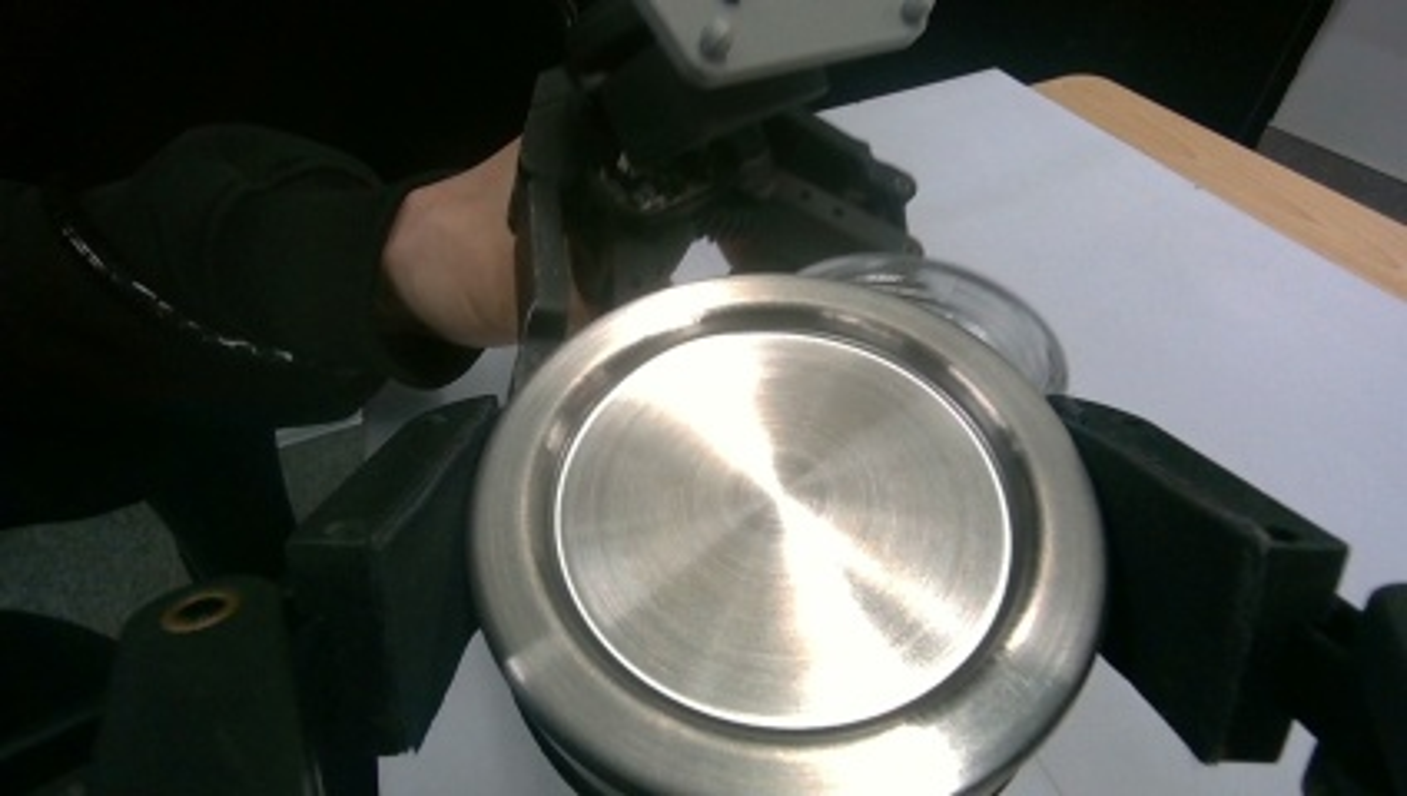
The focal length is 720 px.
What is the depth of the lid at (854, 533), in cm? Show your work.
Physical size ~ 6.5 cm
Edge pixels: (476, 533), (1096, 533)
Size in the image = 1096 - 476 = 620 px
Distance = focal length * physical size / size in the image = 720 * 6.5 / 620 = 7.5 cm
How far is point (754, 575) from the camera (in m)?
0.075
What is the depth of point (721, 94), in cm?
14.9
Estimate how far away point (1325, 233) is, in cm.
43.1
